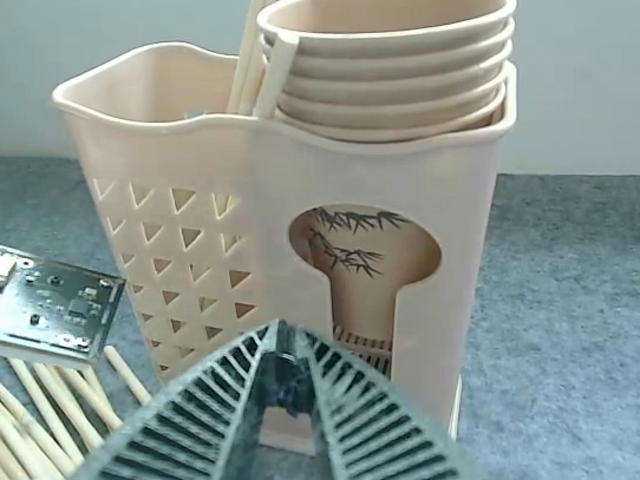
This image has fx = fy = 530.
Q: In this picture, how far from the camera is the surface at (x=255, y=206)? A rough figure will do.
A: 17 centimetres
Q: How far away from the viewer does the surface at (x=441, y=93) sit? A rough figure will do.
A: 14 centimetres
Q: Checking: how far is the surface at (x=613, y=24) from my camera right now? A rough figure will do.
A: 38 centimetres
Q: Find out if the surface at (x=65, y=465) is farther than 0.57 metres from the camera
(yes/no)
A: No
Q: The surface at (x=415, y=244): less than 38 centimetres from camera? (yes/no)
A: Yes
